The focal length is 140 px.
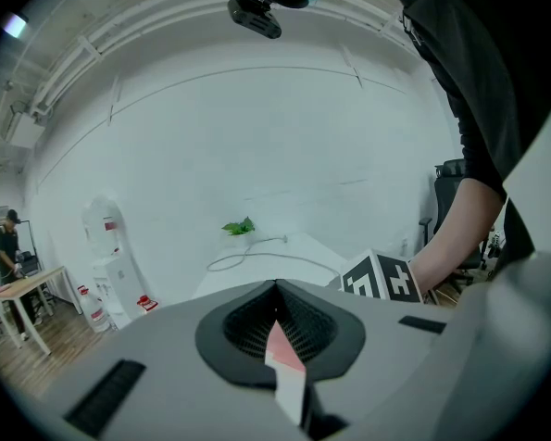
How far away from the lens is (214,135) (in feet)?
2.767

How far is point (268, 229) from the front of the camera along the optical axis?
98.4 centimetres

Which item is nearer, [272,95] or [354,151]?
[272,95]

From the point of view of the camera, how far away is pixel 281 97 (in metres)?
0.881

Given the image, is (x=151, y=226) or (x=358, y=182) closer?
(x=151, y=226)

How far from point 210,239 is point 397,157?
1.913 metres

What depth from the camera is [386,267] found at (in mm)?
119

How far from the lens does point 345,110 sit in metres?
0.974

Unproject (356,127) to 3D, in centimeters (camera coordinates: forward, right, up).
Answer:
(100.6, 73.6, 82.6)

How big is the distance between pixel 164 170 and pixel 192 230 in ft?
1.592

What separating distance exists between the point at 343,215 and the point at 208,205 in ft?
3.342

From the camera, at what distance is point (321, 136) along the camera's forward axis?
967 millimetres

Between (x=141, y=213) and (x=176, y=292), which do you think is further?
(x=176, y=292)

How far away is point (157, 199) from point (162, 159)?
0.973ft

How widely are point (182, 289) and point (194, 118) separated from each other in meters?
1.333

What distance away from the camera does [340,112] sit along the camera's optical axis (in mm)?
968

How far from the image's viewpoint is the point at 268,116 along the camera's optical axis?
2.907ft

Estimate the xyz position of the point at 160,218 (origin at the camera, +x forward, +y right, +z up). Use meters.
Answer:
(0.853, -0.842, 0.010)

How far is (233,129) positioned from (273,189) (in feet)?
1.728

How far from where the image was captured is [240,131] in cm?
87.0

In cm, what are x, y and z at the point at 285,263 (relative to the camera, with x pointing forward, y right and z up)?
(61.2, 4.6, -19.3)
